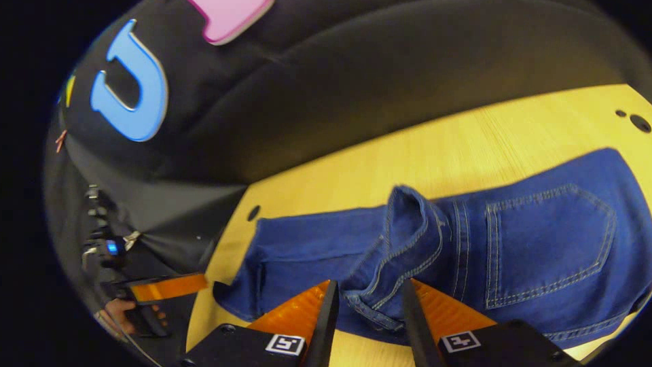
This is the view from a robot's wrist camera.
lens-to-jeans at x=537, y=244 distance: 10.6 cm.
real distance the worktop at x=469, y=142 to the jeans at x=537, y=244: 19.9 cm.
distance camera to the worktop at x=469, y=142: 25.6 cm.
estimated depth of the point at x=302, y=116: 35.9 cm.
the point at x=298, y=344 z-depth: 6.5 cm.
